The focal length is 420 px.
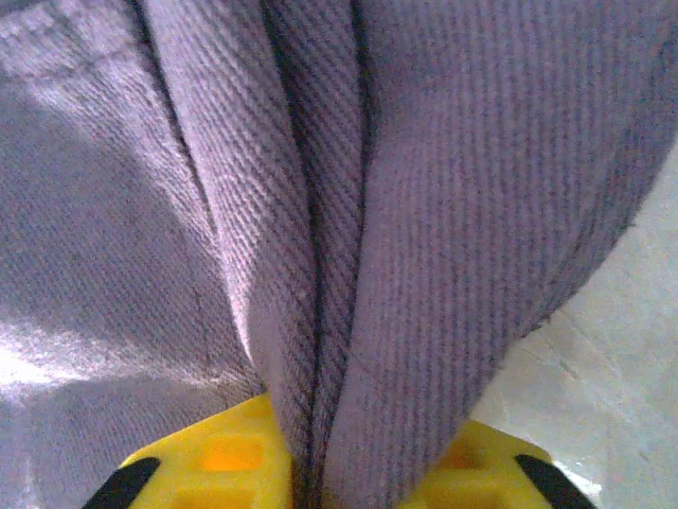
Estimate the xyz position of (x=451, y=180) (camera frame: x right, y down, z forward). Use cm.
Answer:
(1.6, -1.0, 5.6)

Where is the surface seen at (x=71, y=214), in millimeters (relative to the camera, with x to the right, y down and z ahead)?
(-65, -10, 102)

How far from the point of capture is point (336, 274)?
67mm

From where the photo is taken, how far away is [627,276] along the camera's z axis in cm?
7.6

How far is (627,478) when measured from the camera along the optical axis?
86 millimetres

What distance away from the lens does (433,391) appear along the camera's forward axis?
5.4 cm

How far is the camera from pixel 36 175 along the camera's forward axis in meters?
0.10

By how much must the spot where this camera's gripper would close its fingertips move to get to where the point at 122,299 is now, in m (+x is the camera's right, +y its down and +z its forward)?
(-0.051, -0.025, 0.006)

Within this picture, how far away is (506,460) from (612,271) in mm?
41

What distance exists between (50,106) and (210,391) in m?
0.08

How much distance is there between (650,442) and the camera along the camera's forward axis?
82 millimetres

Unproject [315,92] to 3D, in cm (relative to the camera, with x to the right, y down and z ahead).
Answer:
(-0.3, -2.6, 6.7)

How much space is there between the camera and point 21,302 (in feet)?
0.35

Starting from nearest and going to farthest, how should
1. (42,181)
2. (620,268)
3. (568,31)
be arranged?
(568,31), (620,268), (42,181)

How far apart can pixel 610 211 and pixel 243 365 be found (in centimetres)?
7.8

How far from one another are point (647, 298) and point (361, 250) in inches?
2.18

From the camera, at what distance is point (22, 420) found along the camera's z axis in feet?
0.40

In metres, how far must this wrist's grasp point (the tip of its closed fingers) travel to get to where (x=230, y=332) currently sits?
0.03

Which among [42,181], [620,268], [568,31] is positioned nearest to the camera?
[568,31]

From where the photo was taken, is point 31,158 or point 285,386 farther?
point 31,158

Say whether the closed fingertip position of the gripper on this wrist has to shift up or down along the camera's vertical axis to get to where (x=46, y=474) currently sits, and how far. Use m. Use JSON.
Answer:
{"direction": "down", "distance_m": 0.028}

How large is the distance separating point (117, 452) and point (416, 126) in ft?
0.36

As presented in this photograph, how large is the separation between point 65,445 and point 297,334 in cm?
9.4

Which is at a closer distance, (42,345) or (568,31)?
(568,31)

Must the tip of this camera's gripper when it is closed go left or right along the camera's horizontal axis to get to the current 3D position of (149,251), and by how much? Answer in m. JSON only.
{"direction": "left", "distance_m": 0.044}

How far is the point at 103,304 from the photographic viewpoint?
10.0 cm

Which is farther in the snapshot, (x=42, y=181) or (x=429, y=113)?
(x=42, y=181)
